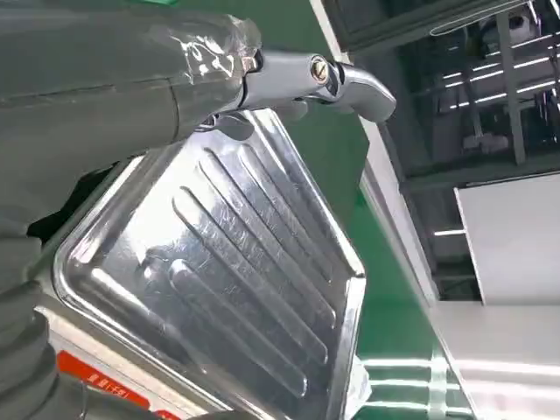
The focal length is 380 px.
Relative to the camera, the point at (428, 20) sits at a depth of 237.5 cm.
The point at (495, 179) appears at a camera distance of 279.6 cm.
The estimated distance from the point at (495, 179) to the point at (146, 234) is 311.2 cm.
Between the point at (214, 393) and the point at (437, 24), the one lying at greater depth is the point at (437, 24).
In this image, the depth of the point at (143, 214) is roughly 23.4 cm.
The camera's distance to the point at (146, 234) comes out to 23.3 cm.
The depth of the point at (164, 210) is 24.7 cm.
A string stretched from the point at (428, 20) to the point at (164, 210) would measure 266.9 cm.
